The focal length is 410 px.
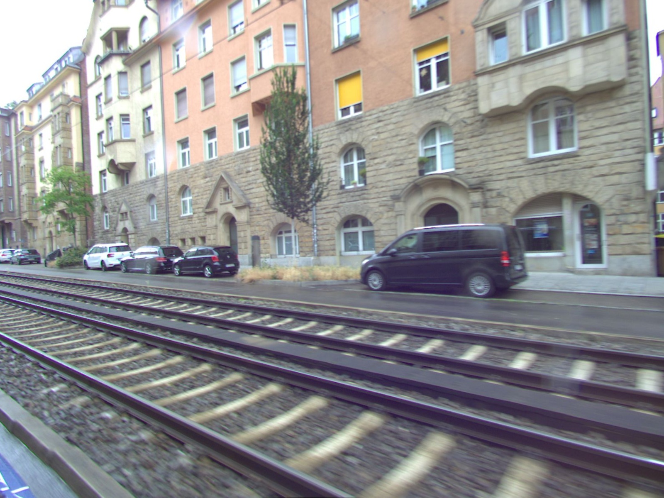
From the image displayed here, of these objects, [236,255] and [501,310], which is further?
[236,255]

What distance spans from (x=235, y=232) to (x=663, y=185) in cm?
2085

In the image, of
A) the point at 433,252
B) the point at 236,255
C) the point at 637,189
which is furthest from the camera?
the point at 236,255

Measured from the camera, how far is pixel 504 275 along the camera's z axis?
1050cm

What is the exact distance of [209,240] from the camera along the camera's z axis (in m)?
25.7

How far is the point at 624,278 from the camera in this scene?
493 inches

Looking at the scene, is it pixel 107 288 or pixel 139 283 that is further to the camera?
pixel 139 283

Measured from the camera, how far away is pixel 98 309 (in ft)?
31.9

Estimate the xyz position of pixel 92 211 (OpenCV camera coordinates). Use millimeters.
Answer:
(-19358, -2985, 32695)

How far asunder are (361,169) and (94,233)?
3248cm

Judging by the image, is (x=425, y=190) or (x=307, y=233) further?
(x=307, y=233)

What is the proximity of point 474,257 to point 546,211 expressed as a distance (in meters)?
5.48

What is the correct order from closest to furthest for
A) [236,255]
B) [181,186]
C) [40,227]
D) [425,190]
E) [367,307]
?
[367,307] < [425,190] < [236,255] < [181,186] < [40,227]

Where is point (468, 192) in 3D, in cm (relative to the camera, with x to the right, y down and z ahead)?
(512, -207, 1577)

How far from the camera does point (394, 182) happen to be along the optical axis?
17.7m

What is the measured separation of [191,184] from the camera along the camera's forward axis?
89.1 feet

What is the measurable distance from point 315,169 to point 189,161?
17.2m

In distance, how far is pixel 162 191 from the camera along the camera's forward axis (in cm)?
2946

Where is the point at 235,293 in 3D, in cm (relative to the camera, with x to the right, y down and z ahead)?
(-307, 137, 1308)

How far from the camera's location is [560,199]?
14.4 meters

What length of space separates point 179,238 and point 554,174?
2299 centimetres

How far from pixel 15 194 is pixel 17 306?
53.1 meters

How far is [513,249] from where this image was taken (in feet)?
34.9
